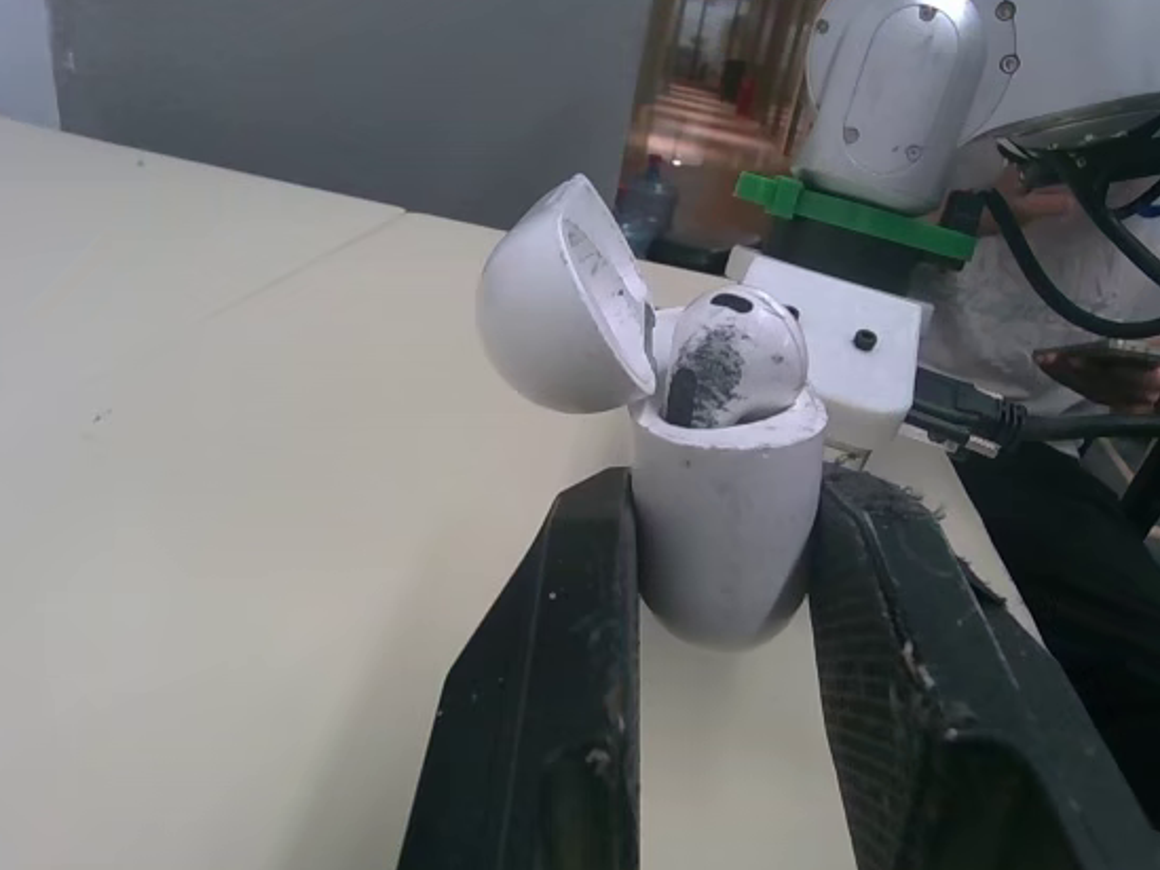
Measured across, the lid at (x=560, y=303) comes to 1.8 cm.
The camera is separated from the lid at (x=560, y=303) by 7.8 cm.
